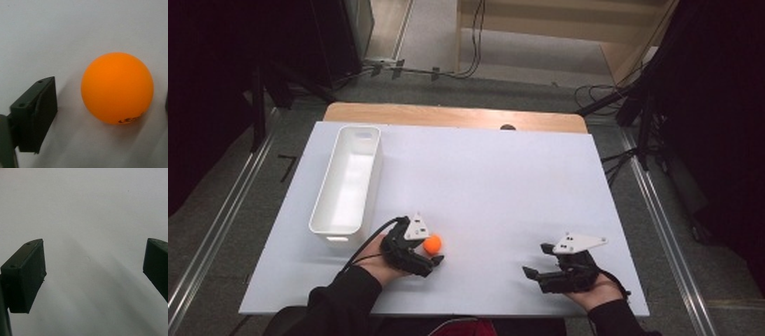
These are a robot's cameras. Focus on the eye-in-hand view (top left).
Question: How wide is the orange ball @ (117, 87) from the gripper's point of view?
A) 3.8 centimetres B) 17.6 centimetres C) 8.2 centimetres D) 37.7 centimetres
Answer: A

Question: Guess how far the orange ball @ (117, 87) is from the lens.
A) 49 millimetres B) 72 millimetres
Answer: B

